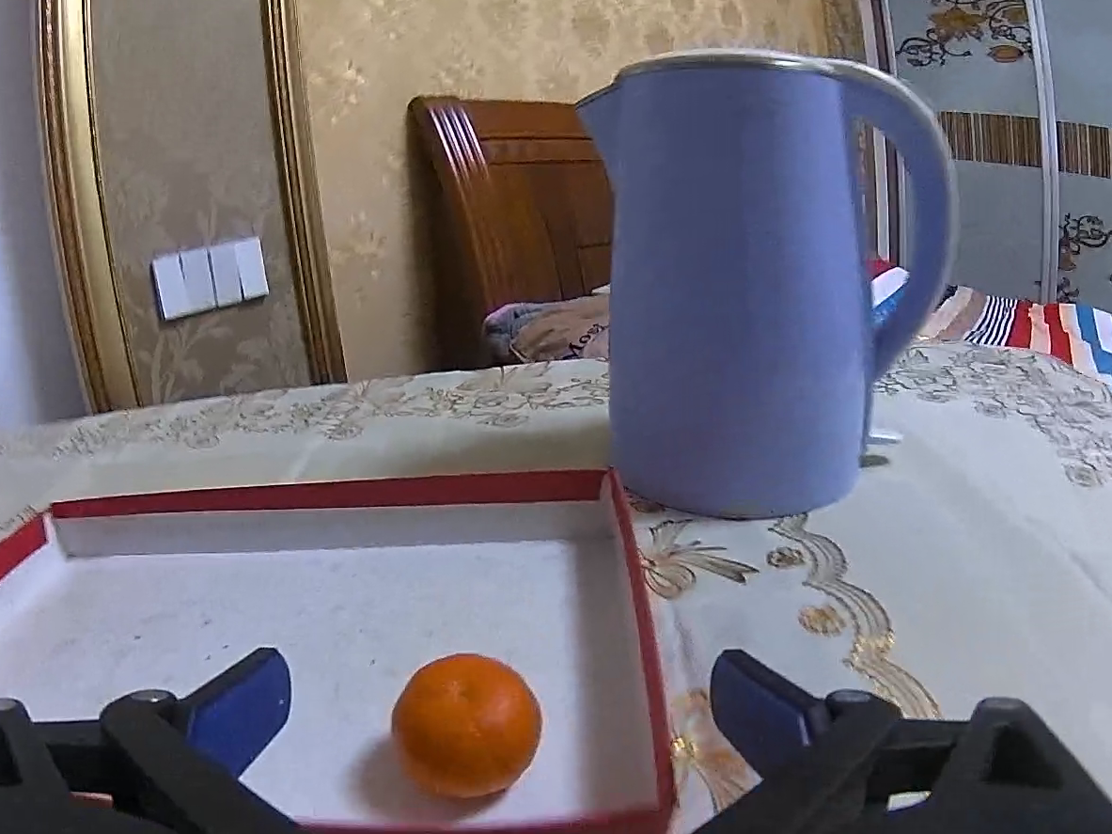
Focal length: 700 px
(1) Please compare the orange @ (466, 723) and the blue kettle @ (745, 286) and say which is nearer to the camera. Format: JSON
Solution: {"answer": "orange"}
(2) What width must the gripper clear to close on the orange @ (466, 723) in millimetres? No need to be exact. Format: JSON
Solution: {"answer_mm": 42}
